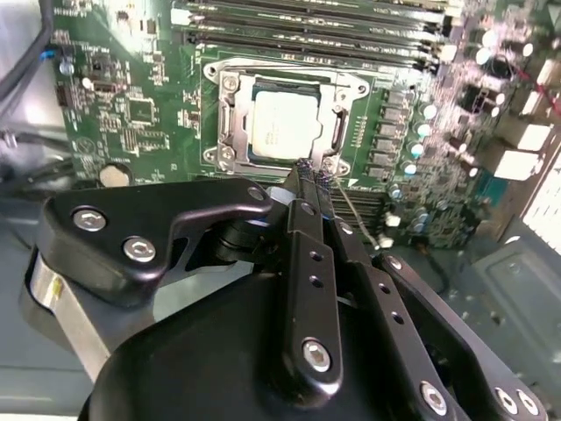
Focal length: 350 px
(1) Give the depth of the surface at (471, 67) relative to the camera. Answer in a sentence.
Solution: From where the picture was taken, the surface at (471, 67) is about 8.3 in away.
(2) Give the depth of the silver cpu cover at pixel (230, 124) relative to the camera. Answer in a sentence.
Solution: From where the picture was taken, the silver cpu cover at pixel (230, 124) is about 8.8 in away.
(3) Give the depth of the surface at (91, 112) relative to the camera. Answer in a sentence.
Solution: From where the picture was taken, the surface at (91, 112) is about 8.8 in away.
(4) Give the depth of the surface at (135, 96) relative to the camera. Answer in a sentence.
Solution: From where the picture was taken, the surface at (135, 96) is about 8.6 in away.
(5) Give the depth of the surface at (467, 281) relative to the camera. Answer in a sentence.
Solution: From where the picture was taken, the surface at (467, 281) is about 9.3 in away.
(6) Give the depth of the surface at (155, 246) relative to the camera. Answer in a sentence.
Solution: From where the picture was taken, the surface at (155, 246) is about 2.9 in away.
